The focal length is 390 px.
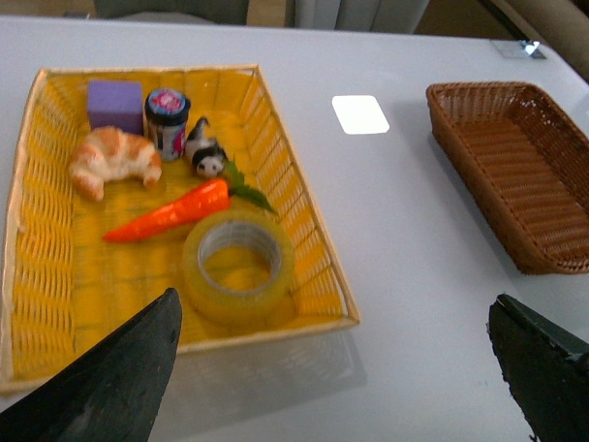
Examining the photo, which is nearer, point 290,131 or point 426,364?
point 426,364

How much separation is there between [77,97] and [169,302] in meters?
0.484

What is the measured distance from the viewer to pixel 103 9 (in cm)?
109.3

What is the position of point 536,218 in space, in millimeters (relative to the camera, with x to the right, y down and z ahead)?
(350, -4, 553)

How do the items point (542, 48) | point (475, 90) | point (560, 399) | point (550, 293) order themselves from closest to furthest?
point (560, 399) < point (550, 293) < point (475, 90) < point (542, 48)

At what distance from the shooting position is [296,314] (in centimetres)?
39.4

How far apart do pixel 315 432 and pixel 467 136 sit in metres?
0.516

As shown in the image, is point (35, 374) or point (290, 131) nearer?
point (35, 374)

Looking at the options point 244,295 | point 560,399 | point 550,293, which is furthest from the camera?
point 550,293

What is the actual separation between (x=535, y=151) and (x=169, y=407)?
666mm

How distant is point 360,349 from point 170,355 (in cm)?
33.9

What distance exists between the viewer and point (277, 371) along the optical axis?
0.372 meters

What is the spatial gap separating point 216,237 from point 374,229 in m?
0.211

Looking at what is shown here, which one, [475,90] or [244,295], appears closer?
[244,295]

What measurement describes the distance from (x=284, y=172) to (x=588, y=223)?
465mm

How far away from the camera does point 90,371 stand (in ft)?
0.226

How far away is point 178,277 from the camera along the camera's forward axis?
0.396m

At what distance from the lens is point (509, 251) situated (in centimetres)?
50.5

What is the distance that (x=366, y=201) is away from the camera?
52.6 centimetres

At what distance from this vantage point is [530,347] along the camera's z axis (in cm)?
8.3

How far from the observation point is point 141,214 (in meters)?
0.428

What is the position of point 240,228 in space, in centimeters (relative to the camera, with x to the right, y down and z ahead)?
(-5.5, 0.7, 39.6)

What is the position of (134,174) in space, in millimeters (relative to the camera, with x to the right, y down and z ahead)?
(-182, -52, 438)
